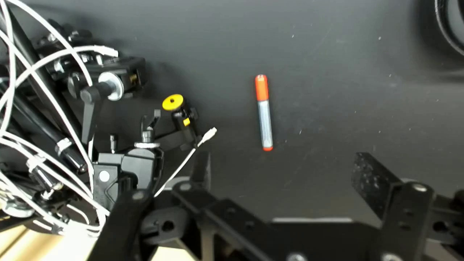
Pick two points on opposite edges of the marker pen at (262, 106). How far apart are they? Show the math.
Physical span ~ 13.1 cm
Endpoints: (260, 74), (267, 151)
Apparent span = sqrt((267 - 260)**2 + (151 - 74)**2) = 77 px
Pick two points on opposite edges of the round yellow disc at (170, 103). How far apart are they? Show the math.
Physical span ~ 3.4 cm
Endpoints: (162, 106), (183, 99)
Apparent span = sqrt((183 - 162)**2 + (106 - 99)**2) = 22 px
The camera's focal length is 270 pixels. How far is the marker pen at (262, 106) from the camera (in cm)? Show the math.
Distance = focal length * physical span / apparent span = 270 * 13.1 / 77 = 45.9 cm
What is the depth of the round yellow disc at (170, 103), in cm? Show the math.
Distance = focal length * physical span / apparent span = 270 * 3.4 / 22 = 41.7 cm
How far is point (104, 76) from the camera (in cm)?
32.8
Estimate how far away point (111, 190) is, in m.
0.35
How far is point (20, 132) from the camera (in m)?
0.41
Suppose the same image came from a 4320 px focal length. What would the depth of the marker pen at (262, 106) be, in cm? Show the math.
Distance = focal length * physical span / apparent span = 4320 * 13.1 / 77 = 735.0 cm
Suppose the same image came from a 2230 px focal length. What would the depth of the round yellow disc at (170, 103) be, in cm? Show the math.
Distance = focal length * physical span / apparent span = 2230 * 3.4 / 22 = 344.6 cm
